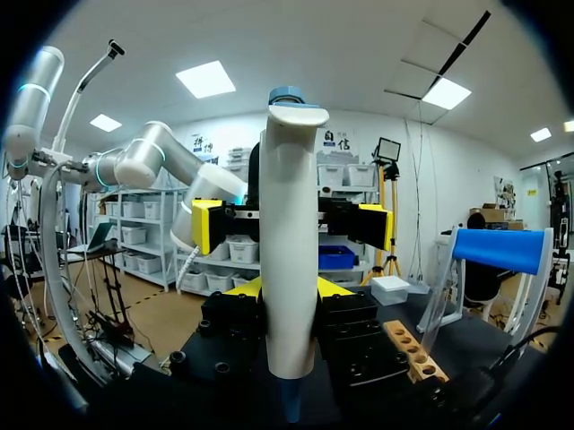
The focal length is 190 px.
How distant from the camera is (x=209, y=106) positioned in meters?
2.312

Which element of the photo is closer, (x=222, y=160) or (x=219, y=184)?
(x=219, y=184)

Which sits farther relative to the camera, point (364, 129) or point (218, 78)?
point (364, 129)

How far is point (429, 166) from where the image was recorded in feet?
7.562

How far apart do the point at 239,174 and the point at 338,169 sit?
1067 mm

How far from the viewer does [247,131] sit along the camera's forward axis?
100.80 inches

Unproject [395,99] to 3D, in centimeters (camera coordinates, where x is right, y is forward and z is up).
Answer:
(141.4, 196.3, 148.2)

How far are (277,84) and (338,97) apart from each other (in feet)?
2.689

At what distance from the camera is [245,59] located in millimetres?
1468

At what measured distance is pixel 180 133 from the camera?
8.791 feet

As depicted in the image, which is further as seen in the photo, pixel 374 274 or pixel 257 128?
pixel 257 128

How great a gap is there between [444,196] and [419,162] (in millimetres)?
705

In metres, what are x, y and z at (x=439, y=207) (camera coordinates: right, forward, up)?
(2.305, 2.257, 0.027)

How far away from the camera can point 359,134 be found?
2.418 m

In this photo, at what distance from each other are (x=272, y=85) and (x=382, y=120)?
5.514ft

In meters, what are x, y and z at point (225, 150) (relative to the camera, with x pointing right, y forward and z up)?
(-0.955, 2.572, 0.868)

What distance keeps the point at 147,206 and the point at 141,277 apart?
1113mm

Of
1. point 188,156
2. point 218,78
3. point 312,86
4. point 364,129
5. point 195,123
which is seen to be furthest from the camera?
point 195,123

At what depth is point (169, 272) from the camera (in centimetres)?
217.4

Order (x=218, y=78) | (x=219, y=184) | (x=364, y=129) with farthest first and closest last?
(x=364, y=129)
(x=218, y=78)
(x=219, y=184)

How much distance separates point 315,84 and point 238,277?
2472 mm

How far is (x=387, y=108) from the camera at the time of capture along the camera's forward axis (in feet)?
7.328

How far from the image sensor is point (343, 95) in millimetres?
2093
